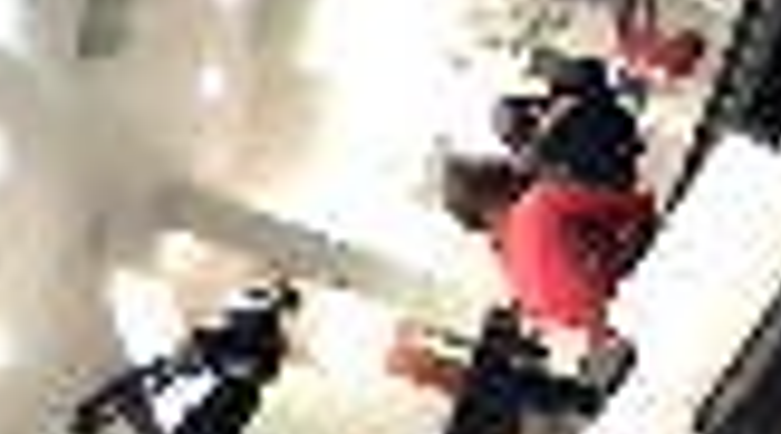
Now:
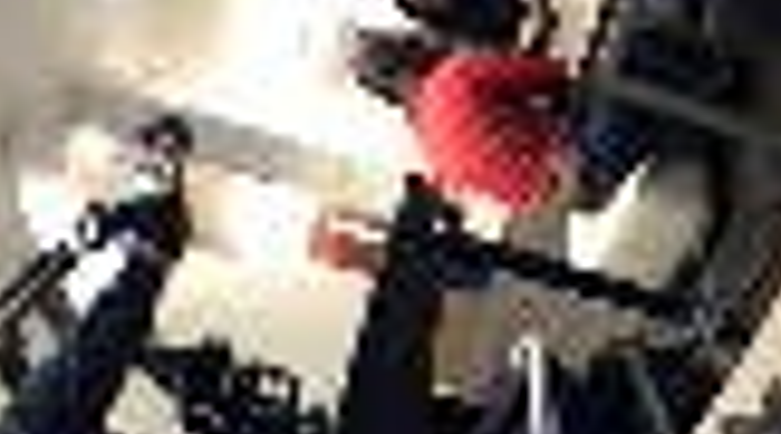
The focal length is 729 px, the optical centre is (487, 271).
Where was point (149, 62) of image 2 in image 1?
[245, 172]
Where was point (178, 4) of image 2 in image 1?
[275, 118]
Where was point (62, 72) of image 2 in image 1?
[159, 174]
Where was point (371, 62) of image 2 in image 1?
[460, 187]
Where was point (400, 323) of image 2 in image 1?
out of view
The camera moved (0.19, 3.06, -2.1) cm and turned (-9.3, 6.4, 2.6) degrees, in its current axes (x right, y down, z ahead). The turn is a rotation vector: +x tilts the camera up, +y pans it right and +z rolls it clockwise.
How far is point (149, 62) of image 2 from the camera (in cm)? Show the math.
Same point in image 1: (245, 172)
Lens distortion: too large to triangulate
Estimated depth ≈ 603.6 cm
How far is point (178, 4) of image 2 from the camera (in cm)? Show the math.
Same point in image 1: (275, 118)
Lens distortion: too large to triangulate
Estimated depth ≈ 597.9 cm
